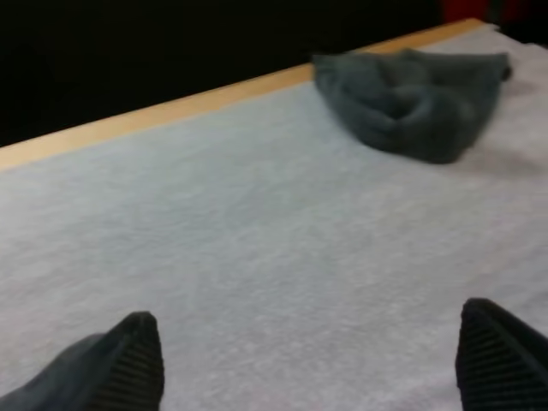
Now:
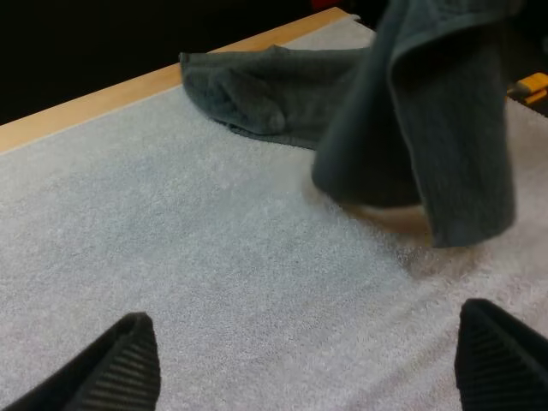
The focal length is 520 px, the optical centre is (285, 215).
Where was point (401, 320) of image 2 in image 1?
[522, 311]
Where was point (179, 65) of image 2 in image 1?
[311, 64]
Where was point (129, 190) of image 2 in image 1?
[253, 166]
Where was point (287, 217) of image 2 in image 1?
[404, 202]
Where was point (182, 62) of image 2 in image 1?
[314, 62]
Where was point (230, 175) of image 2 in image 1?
[350, 160]
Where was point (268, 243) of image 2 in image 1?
[382, 223]
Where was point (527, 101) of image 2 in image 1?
out of view
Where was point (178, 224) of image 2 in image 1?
[295, 199]
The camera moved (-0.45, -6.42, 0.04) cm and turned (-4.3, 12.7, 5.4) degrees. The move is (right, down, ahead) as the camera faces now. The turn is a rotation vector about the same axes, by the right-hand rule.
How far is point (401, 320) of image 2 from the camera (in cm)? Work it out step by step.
Match in image 1: (522, 311)
Lens distortion: small
Corrected for the turn = (522, 311) rotated by (4.3, -12.7, -5.4) degrees = (398, 250)
Disparity in y = 250 − 320 = -70 px
Pixels from centre = 250 − 215 = 35 px
Depth = (focal length × move down − pixels from centre × move ahead) / disparity = (520 × (-6.42) − 35 × 0.04) / (-70) = (-3338.4 − 1.4) / (-70) = -3339.8 / (-70) = 47.7 cm
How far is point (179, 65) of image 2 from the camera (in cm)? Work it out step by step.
Match in image 1: (311, 64)
Lens distortion: small
Corrected for the turn = (311, 64) rotated by (4.3, -12.7, -5.4) degrees = (177, 21)
Disparity in y = 21 − 65 = -44 px
Pixels from centre = 21 − 215 = -194 px
Depth = (focal length × move down − pixels from centre × move ahead) / disparity = (520 × (-6.42) − (-194) × 0.04) / (-44) = (-3338.4 − (-7.76)) / (-44) = -3330.64 / (-44) = 75.7 cm
